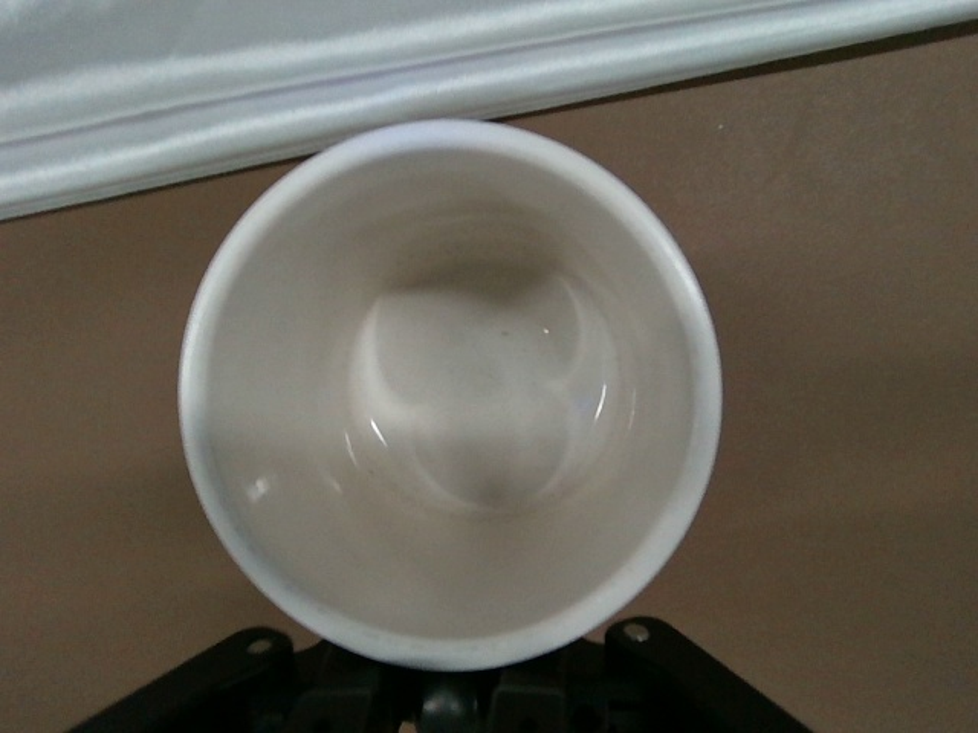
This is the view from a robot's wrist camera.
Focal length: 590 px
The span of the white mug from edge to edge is 4 in.
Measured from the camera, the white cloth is 8 in away.
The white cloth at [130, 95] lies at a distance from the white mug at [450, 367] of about 6 in.
